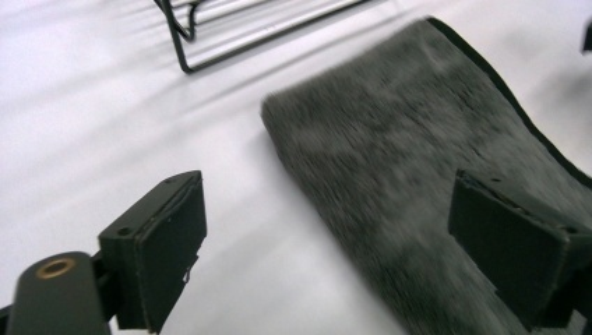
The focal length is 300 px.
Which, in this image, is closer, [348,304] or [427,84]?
[348,304]

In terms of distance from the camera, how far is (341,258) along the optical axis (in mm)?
155

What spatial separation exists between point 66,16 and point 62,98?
7.0 cm

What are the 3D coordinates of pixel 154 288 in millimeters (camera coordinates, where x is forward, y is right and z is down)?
(68, -32, 27)

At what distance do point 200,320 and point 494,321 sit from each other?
129 millimetres

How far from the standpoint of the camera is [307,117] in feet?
0.545

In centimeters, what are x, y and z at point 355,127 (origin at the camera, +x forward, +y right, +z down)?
(16.7, 3.2, -2.2)

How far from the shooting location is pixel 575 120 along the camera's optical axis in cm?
22.9

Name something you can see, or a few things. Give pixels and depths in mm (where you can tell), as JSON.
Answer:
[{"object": "wire rack", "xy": [231, 35]}, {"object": "folded towel", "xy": [419, 182], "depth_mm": 157}]

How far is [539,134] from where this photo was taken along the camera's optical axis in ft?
0.611

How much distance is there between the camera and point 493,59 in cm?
24.8

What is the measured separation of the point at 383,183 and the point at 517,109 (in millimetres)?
108

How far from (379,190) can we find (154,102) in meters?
0.139

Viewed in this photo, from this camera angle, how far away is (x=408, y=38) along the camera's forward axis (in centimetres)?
19.9

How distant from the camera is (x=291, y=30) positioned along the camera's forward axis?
227 mm

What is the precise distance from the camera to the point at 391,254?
0.465ft

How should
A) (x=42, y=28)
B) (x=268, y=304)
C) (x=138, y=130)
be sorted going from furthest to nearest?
(x=42, y=28) → (x=138, y=130) → (x=268, y=304)

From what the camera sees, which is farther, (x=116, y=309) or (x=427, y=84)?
(x=427, y=84)
